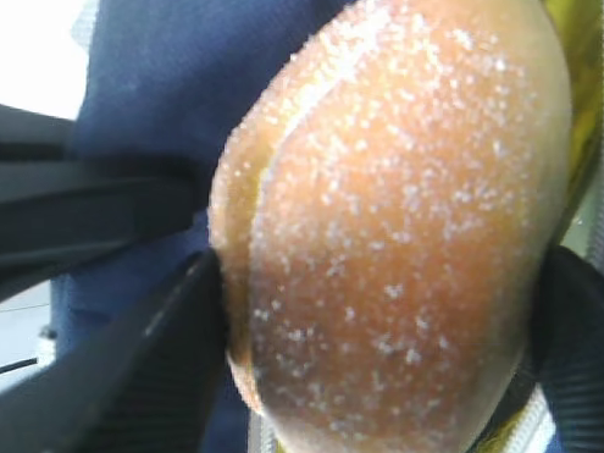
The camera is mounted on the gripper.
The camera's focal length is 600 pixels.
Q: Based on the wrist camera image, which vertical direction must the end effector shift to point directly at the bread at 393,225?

Up.

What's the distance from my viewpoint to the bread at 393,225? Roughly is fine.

Roughly 9 centimeters.

